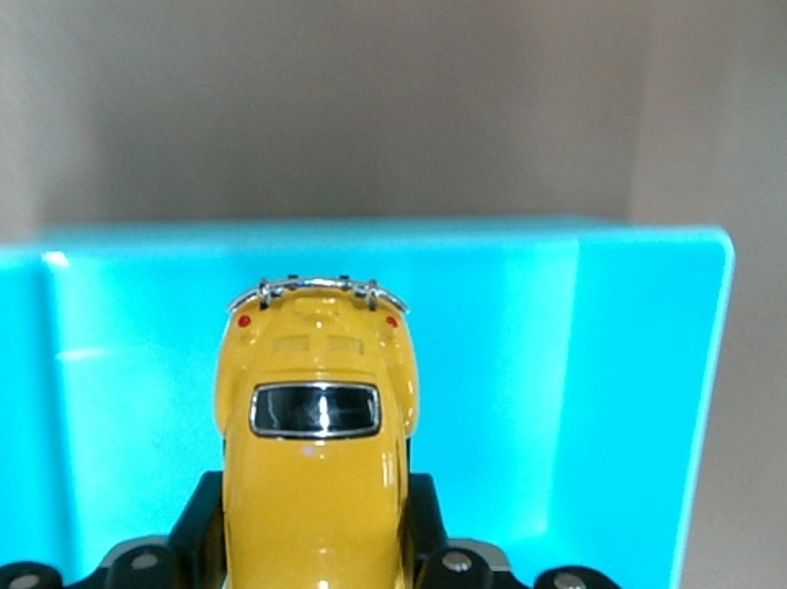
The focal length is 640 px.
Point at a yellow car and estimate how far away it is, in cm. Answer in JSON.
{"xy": [315, 434], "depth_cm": 13.0}
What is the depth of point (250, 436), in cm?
13.1
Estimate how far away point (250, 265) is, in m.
0.323
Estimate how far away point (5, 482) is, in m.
0.244
